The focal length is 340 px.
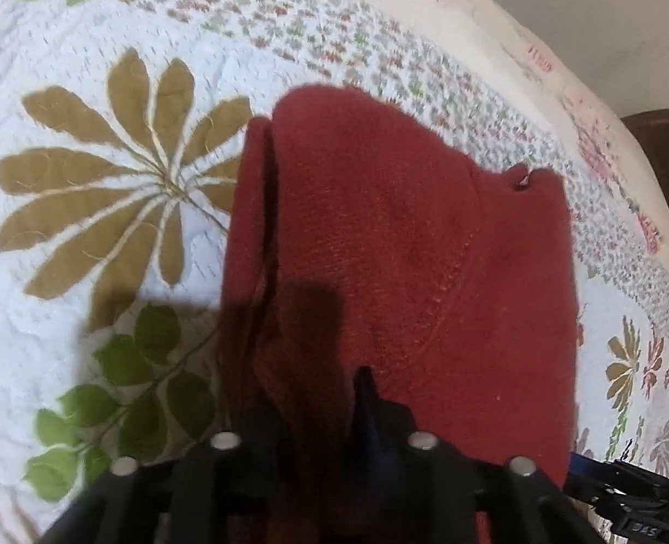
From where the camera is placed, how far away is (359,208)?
0.13 meters

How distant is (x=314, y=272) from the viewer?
121mm

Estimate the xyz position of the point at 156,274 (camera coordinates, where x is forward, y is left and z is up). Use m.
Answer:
(0.119, 0.070, 0.000)

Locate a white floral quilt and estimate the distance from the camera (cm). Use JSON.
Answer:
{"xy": [46, 278], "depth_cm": 9.3}

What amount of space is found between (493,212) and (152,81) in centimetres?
19.6

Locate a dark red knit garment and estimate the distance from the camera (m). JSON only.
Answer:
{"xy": [401, 245], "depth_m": 0.137}

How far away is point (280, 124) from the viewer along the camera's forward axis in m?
0.14

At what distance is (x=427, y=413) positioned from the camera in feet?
0.42

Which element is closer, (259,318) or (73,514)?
(73,514)

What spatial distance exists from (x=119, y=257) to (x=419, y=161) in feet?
0.46

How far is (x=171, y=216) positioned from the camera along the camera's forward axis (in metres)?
0.13

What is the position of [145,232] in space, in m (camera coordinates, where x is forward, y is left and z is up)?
(0.119, 0.076, 0.017)

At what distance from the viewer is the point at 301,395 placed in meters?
0.10

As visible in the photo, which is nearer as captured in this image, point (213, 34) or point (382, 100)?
point (213, 34)

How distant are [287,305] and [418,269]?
5.9 centimetres

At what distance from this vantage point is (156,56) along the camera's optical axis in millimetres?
131

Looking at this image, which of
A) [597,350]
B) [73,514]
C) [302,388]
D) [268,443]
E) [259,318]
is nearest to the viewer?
[73,514]

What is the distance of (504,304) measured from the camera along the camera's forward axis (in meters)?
0.16

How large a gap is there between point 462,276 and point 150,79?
7.16 inches
